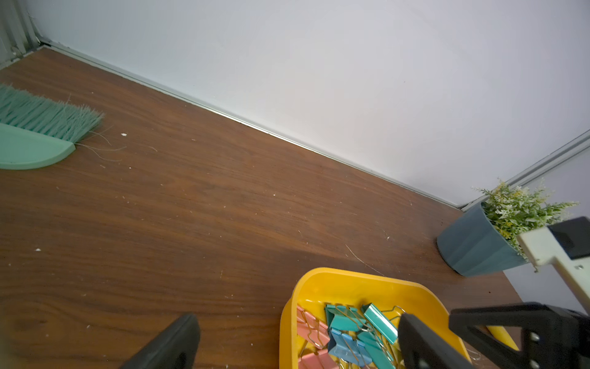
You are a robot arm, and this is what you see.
From where the picture was taken, the point at (78, 223) is about 8.9 in away.
The distance separating the point at (78, 223) and the point at (458, 330) is roughly 17.0 in.
The scene depth at the point at (60, 73) is 13.0 in.
From the lens, the point at (527, 61) is about 16.3 in away.
The scene depth at the point at (105, 77) is 14.3 in.
The point at (105, 77) lies at a distance from the point at (439, 130) of about 27.9 in.
